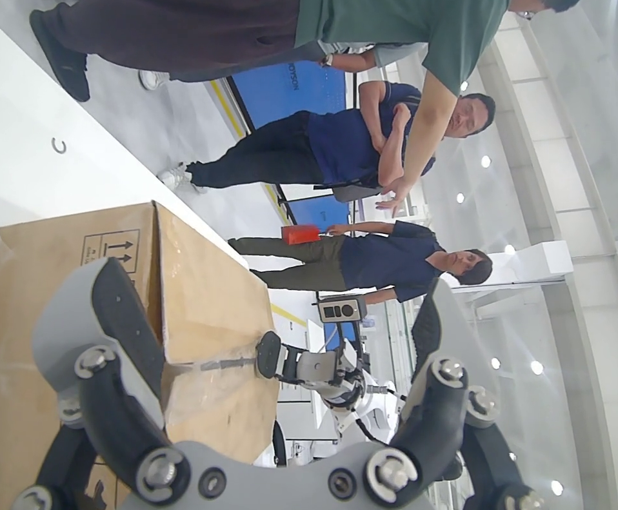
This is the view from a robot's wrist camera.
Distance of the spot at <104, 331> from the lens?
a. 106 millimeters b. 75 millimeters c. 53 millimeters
b
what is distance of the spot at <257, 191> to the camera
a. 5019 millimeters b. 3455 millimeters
b
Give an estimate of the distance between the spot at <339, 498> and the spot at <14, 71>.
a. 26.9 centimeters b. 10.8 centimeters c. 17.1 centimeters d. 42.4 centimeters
d
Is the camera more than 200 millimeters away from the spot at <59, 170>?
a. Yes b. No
a
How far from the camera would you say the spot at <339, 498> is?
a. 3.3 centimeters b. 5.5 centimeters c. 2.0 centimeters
b
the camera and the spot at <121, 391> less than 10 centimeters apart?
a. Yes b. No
a
